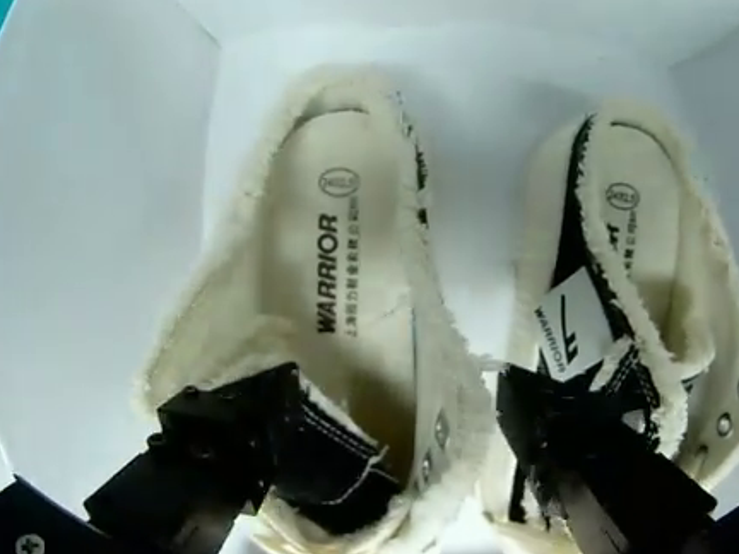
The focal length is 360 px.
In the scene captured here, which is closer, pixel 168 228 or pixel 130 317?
pixel 130 317

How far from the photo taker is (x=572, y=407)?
0.07 m

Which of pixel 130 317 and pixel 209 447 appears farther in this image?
pixel 130 317

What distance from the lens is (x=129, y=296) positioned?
136 mm

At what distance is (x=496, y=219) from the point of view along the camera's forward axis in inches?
6.54

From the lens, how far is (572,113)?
15.5cm

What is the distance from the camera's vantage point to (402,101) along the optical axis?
160 millimetres

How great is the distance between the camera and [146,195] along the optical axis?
0.464 ft

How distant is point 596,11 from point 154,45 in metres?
0.22

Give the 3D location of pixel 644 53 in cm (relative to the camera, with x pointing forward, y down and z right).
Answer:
(13.9, -13.2, 16.5)

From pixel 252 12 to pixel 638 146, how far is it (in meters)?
0.20

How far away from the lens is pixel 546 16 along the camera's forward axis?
13.4 centimetres

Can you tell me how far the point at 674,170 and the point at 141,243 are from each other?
251 mm

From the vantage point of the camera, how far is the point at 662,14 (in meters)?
0.10

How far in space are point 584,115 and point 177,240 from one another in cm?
22.4

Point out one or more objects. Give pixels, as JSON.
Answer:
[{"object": "small white tag", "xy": [567, 325]}]

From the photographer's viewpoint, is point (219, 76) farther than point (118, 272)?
Yes

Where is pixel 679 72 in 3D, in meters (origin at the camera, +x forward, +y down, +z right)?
(0.137, -0.125, 0.196)
